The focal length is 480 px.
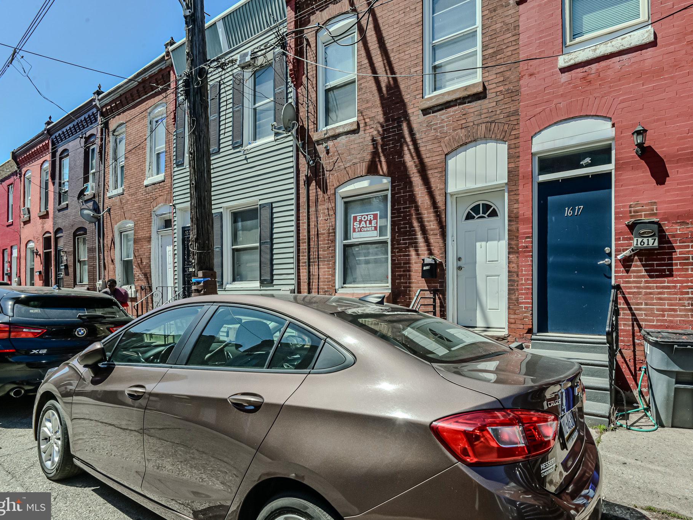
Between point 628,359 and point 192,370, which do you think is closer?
point 192,370

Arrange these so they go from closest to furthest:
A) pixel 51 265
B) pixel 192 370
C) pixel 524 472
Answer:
pixel 524 472, pixel 192 370, pixel 51 265

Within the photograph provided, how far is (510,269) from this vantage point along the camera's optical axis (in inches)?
270

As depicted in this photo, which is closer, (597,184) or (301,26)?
(597,184)

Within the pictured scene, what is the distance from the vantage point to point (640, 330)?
18.4 feet

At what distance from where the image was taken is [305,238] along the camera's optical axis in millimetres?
9777

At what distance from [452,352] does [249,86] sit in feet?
33.6

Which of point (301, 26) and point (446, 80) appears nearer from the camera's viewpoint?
point (446, 80)

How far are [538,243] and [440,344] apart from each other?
4688 mm

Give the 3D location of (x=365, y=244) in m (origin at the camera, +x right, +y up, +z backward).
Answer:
(0.36, 0.29, -8.92)

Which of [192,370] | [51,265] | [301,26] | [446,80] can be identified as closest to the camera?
[192,370]

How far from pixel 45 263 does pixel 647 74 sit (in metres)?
21.5

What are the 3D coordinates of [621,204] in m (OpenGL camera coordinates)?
(3.47, 0.71, -5.93)

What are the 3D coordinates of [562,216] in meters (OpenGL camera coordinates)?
(2.97, 0.60, -6.48)

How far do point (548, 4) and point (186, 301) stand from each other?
6.43 metres

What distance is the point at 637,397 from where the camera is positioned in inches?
224

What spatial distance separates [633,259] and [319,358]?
199 inches

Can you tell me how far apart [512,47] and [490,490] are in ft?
22.4

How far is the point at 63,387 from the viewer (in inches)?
151

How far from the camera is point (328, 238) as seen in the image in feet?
30.7

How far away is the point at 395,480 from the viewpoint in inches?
76.5

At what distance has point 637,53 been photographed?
590 centimetres

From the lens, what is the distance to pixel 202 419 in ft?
8.57
